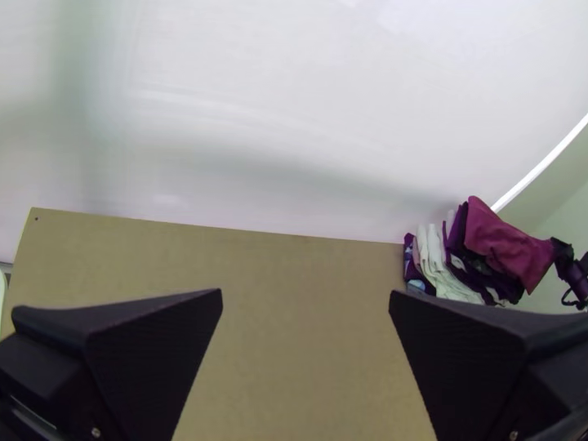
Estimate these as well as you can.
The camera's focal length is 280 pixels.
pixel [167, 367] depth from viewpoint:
6.6 centimetres.
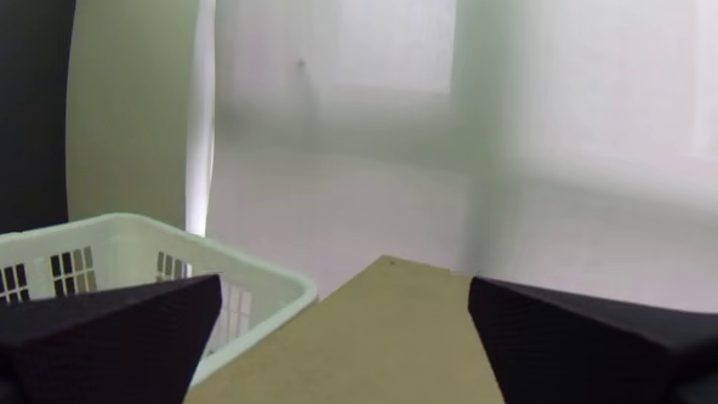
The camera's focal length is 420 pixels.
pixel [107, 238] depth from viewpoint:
60.4 centimetres.
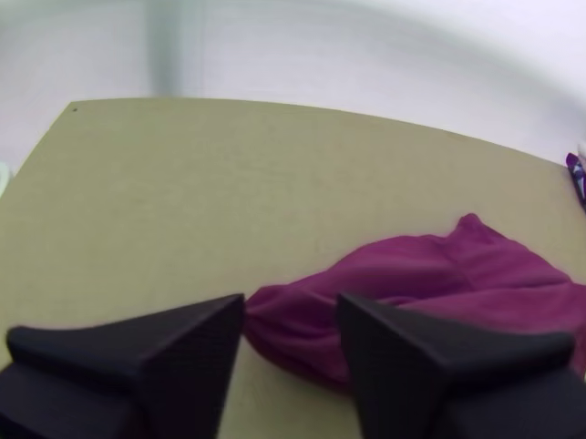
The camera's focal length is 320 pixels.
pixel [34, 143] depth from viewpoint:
43.9 centimetres.
